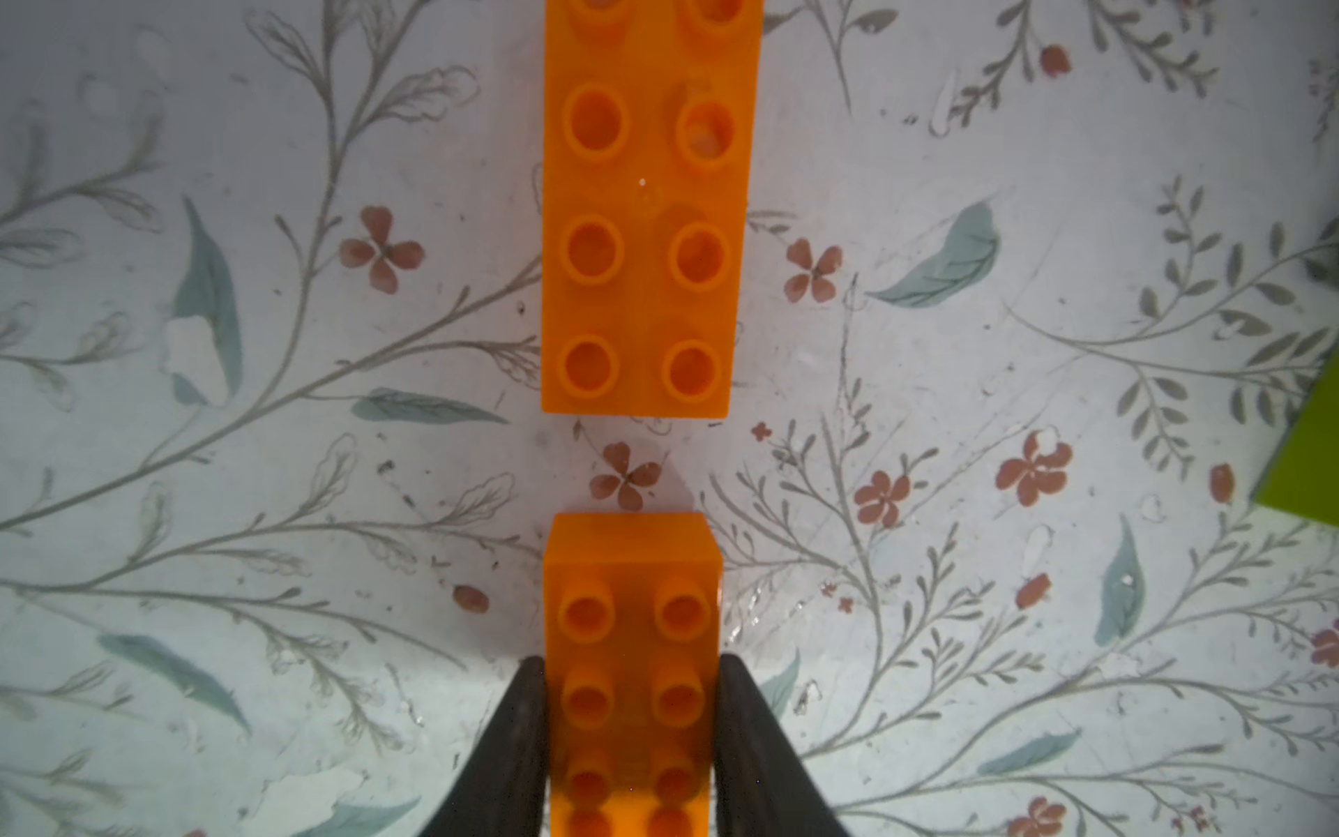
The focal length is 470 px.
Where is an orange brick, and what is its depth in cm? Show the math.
Pixel: (630, 568)
Endpoints: (546, 675), (716, 675)
Apparent span = 716 − 546 = 170 px
Actual span ≈ 3.0 cm
Depth = focal length × actual span ÷ apparent span = 470 × 3.0 ÷ 170 = 8.3 cm
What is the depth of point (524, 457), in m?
0.096
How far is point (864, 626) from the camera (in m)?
0.108
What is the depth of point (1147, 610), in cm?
11.2
